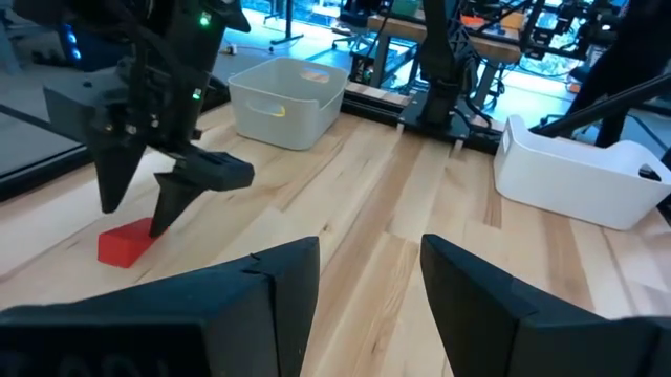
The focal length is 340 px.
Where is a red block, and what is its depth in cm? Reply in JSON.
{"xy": [125, 244], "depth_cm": 29.9}
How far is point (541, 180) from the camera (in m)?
0.44
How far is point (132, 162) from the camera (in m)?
0.33
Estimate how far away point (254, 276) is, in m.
0.06
